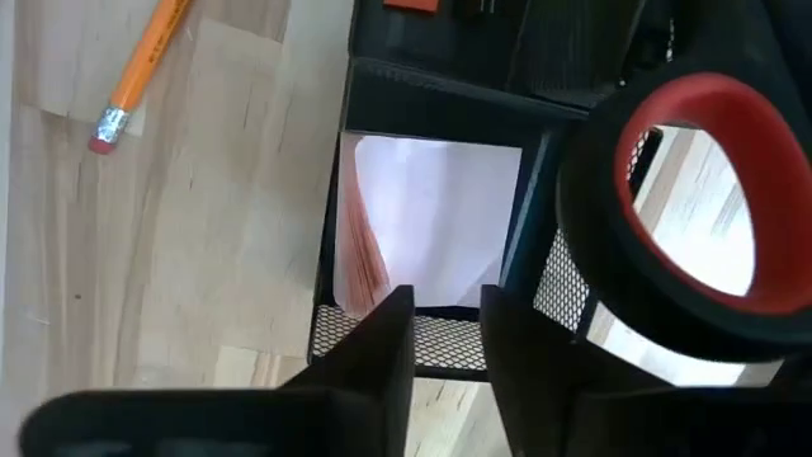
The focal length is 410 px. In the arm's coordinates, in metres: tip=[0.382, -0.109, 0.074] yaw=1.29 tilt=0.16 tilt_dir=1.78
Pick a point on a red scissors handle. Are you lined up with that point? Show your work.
Red scissors handle: pixel (692, 191)
Spot straight below the gripper: (418, 232)
Error right in the image ≈ 0.139 m
Error up in the image ≈ 0.011 m
Image right, in the arm's axes = (cos(yaw), sin(yaw)) = (cos(1.29), sin(1.29)) = (0.277, 0.961)
Image up, in the arm's axes = (-sin(yaw), cos(yaw)) = (-0.961, 0.277)
Move = error right × image right + error up × image up = 0.139 × (0.277, 0.961) + 0.011 × (-0.961, 0.277) = (0.028, 0.137) m
New position = tip + move = (0.382, -0.109) + (0.028, 0.137) = (0.410, 0.028) m
Length of the move = √(0.028² + 0.137²) = 0.140 m
Lined up (within 0.02 m)? 0.140 ≥ 0.02, so no
